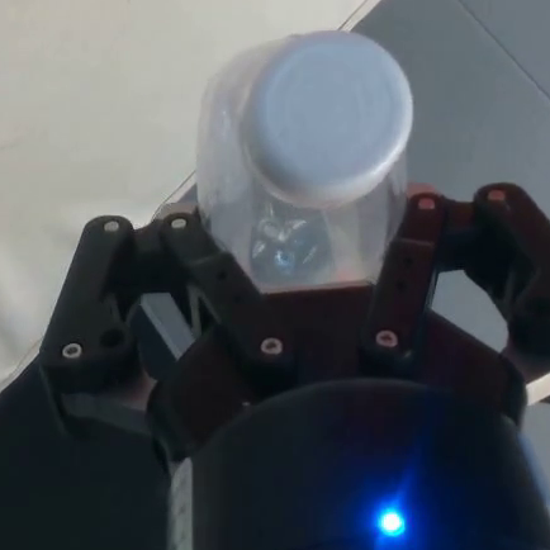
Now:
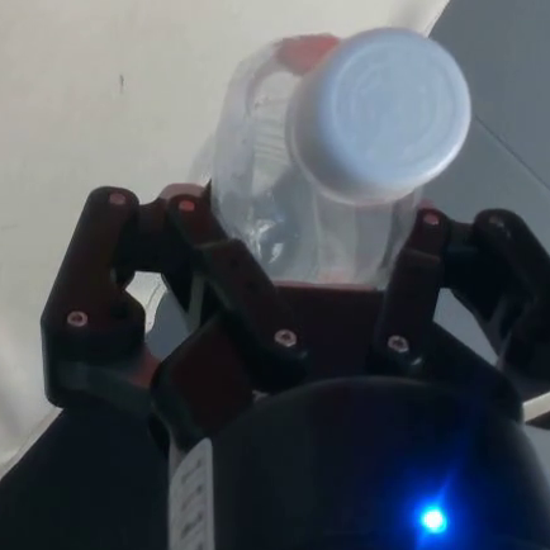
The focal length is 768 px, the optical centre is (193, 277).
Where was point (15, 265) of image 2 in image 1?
[15, 186]
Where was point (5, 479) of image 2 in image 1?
[2, 395]
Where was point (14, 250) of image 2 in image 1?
[14, 170]
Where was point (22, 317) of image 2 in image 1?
[21, 239]
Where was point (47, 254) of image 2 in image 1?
[48, 174]
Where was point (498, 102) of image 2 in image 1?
[510, 14]
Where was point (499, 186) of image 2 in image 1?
[506, 104]
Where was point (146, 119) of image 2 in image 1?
[155, 32]
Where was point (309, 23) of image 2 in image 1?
out of view
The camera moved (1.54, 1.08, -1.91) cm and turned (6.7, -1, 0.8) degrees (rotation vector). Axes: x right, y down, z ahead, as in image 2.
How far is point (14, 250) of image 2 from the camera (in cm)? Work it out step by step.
Same point in image 1: (14, 170)
Lens distortion: small
Corrected for the turn = (14, 170) rotated by (-6.7, 1, -0.8) degrees = (29, 263)
Parallax in x = 29 - 14 = 15 px
Pixels from centre = 29 - 193 = -164 px
Depth = (focal length * move right - pixels from centre * move ahead) / parallax = (768 * 1.54 - (-164) * (-1.91)) / 15 = (1182.72 - 313.24) / 15 = 869.48 / 15 = 58.0 cm
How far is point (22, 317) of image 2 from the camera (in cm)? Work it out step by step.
Same point in image 1: (21, 239)
Lens distortion: small
Corrected for the turn = (21, 239) rotated by (-6.7, 1, -0.8) degrees = (35, 331)
Parallax in y = 331 - 317 = 14 px
Pixels from centre = 331 - 277 = 54 px
Depth = (focal length * move down - pixels from centre * move ahead) / parallax = (768 * 1.08 - 54 * (-1.91)) / 14 = (829.44 - (-103.14)) / 14 = 932.58 / 14 = 66.6 cm
